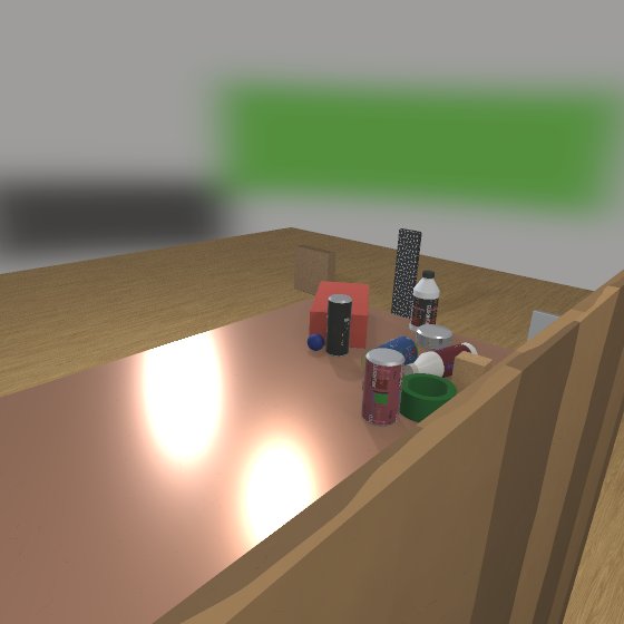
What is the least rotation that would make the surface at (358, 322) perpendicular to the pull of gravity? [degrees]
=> 90
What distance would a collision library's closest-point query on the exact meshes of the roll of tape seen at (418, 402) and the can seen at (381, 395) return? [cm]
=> 0.9
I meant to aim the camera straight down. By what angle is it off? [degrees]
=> 70
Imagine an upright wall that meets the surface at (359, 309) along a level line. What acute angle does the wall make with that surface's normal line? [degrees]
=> 1
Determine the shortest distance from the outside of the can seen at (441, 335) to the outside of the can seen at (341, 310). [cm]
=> 17.9
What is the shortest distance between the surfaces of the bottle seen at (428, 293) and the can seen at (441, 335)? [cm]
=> 2.1
